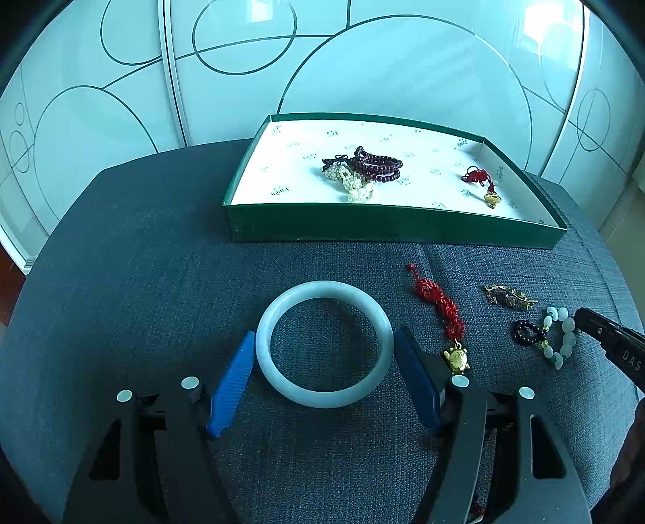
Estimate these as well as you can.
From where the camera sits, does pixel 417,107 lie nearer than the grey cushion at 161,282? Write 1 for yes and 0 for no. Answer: 0
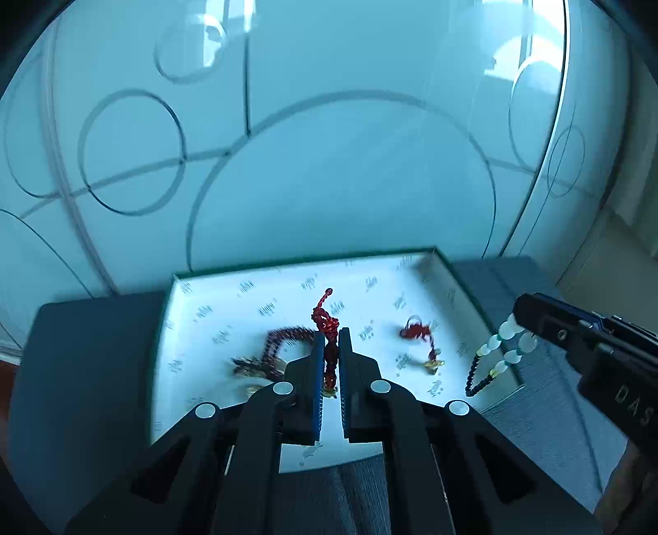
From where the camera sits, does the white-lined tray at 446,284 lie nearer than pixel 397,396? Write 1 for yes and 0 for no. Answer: 0
